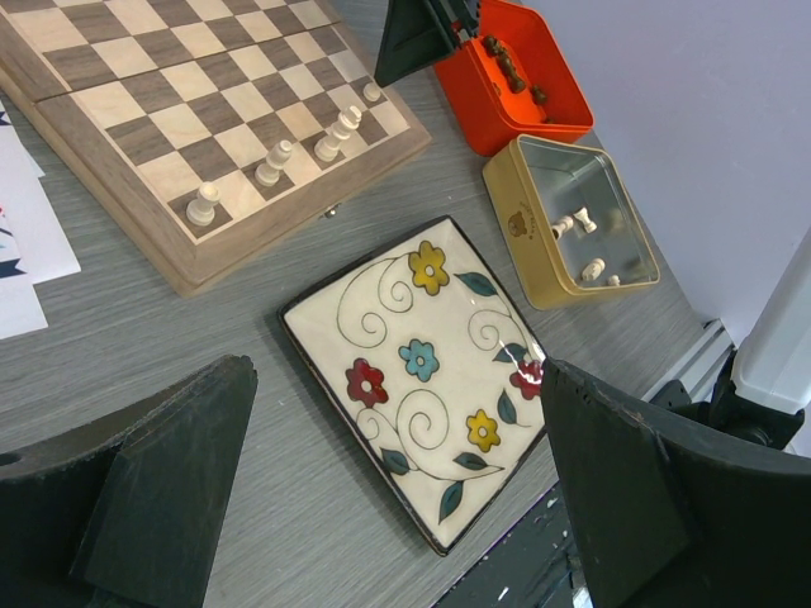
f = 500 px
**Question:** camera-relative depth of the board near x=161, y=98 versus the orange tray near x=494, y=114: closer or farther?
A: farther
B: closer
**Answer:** B: closer

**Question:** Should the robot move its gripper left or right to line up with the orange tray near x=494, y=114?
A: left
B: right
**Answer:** B: right

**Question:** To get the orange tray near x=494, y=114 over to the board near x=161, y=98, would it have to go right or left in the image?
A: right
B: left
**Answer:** B: left

